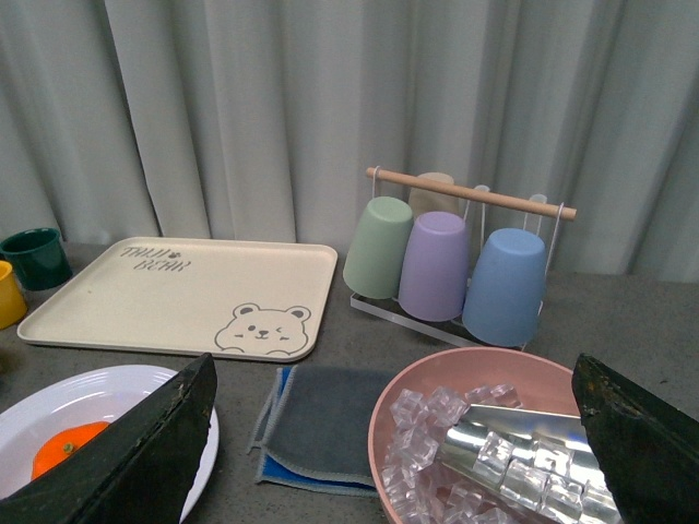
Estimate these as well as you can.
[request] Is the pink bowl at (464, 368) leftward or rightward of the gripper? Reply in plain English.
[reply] The answer is right.
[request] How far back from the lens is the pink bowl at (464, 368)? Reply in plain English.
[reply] 38.1 cm.
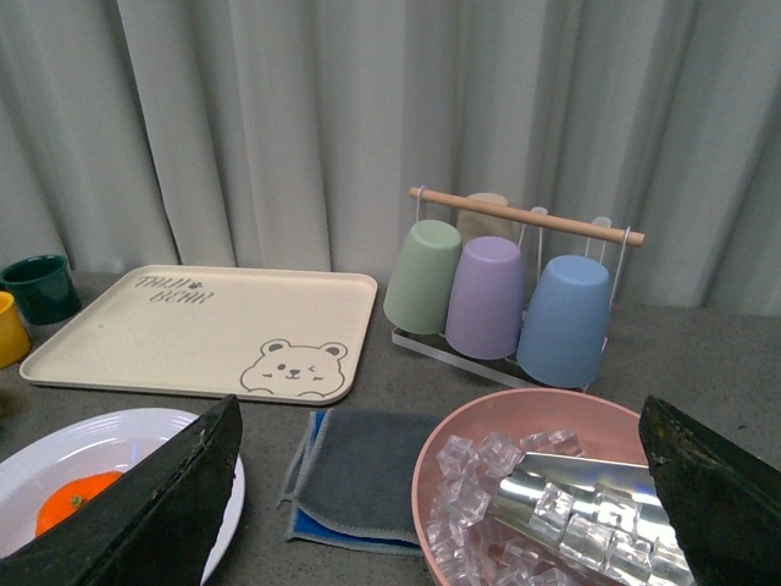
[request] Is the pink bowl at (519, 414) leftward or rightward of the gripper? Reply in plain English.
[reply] The answer is right.
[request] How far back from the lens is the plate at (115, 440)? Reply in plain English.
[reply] 43.2 cm.
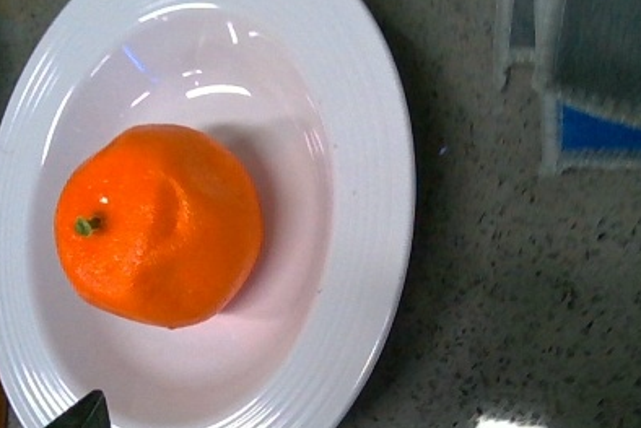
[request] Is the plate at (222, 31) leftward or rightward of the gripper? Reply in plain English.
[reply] The answer is left.
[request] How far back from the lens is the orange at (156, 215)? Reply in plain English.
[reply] 20.8 cm.
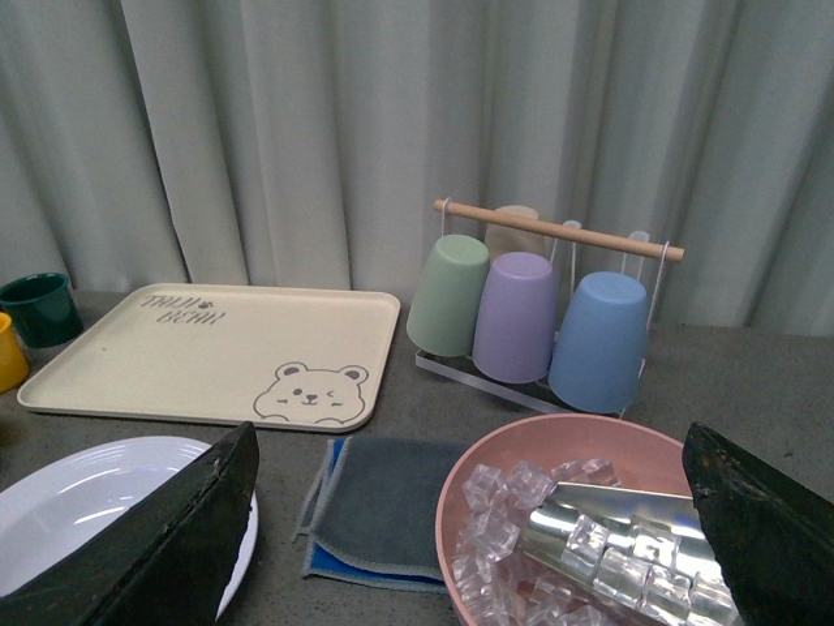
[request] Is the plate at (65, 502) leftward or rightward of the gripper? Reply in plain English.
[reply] The answer is left.
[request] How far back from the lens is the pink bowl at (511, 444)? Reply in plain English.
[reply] 37.2 cm.
